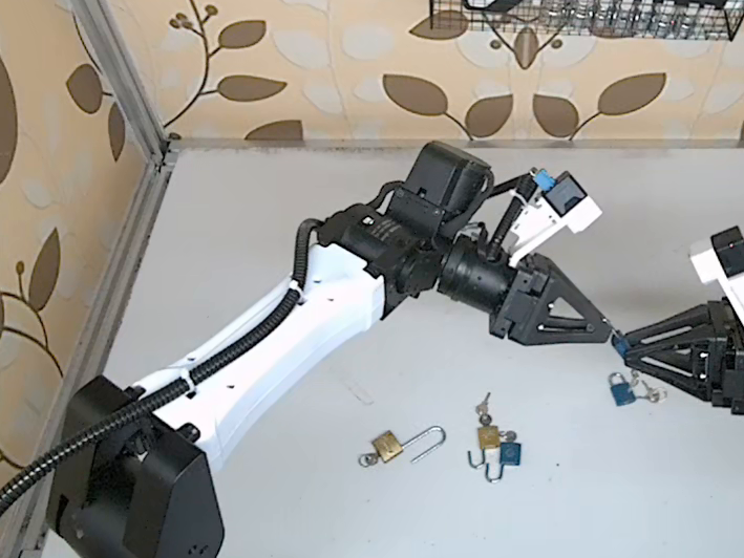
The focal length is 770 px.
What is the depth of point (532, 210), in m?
0.669
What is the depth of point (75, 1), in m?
1.039
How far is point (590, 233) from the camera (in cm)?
66.1
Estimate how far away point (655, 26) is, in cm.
90.4
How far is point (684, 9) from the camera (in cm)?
88.1
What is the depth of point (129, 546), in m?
0.448
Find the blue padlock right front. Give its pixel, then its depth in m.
(620, 393), 0.953 m
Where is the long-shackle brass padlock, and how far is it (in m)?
(386, 446), 0.910 m
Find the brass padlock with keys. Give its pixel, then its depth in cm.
(488, 435), 91.5 cm
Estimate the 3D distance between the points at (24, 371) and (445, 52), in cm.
69.2
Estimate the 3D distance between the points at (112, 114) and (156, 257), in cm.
22.8
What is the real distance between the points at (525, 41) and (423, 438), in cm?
57.6
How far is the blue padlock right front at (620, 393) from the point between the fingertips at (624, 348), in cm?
27.8
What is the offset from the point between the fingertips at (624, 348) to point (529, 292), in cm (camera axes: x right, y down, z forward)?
-8.9, -5.5, -4.6
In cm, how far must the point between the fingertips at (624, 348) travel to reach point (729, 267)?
12.2
